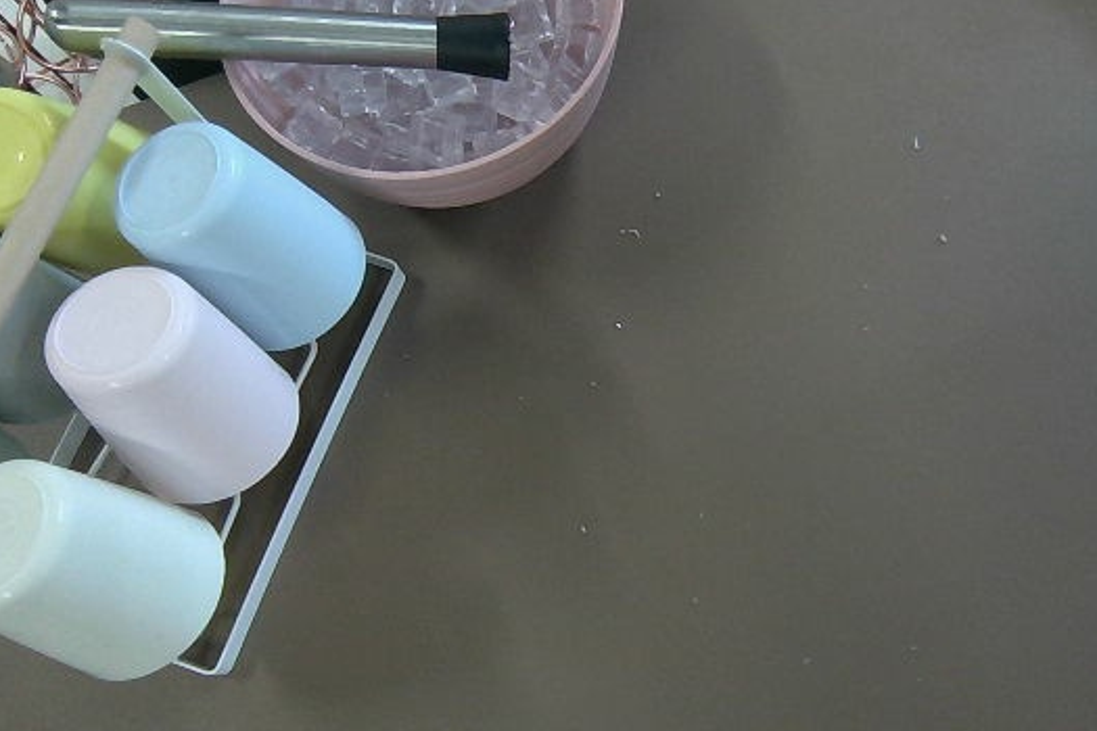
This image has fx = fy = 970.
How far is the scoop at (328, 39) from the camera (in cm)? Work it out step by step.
Real span ≈ 20.2 cm
Edge pixels: (46, 28), (508, 46)
Apparent span = √((508 - 46)² + (46 - 28)²) = 462 px
Depth = focal length × real span / apparent span = 970 × 20.2 / 462 = 42.4 cm
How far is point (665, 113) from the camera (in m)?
0.554
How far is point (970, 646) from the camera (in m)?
0.464
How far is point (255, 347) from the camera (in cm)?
40.3
